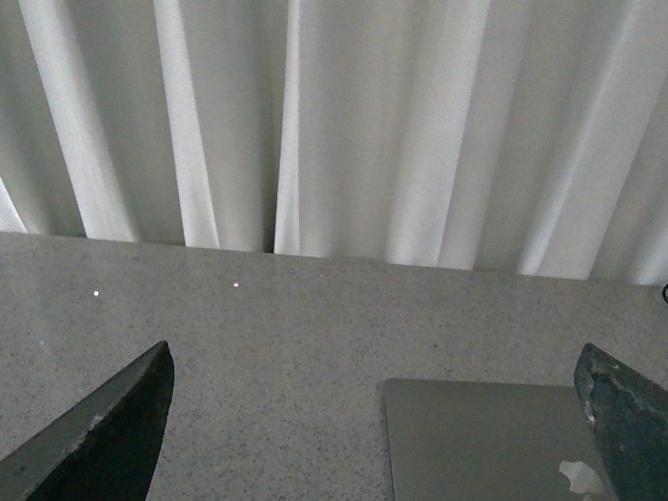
Prompt: depth from camera for the spot at pixel [184, 436]
(in cm)
Response: 40.9 cm

Prompt: The spot at pixel [577, 245] — depth? (in cm)
Response: 63.0 cm

Prompt: How far does the spot at pixel [360, 430] lie from the point of view of this shot? (in cm)
Response: 42.5 cm

Prompt: please estimate depth for the spot at pixel [63, 265]
(in cm)
Response: 61.7 cm

Prompt: How far back from the lens is the spot at pixel [595, 428]? (in cm)
Response: 9.2 cm

Prompt: The spot at pixel [79, 368] — depth? (in cm)
Response: 46.8 cm

Prompt: Depth of the spot at pixel [432, 257] from the viewer? (in cm)
Response: 65.1 cm

Prompt: How much is the distance from the spot at pixel [63, 265] to the spot at pixel [184, 436]? (in cm)
Response: 33.6 cm

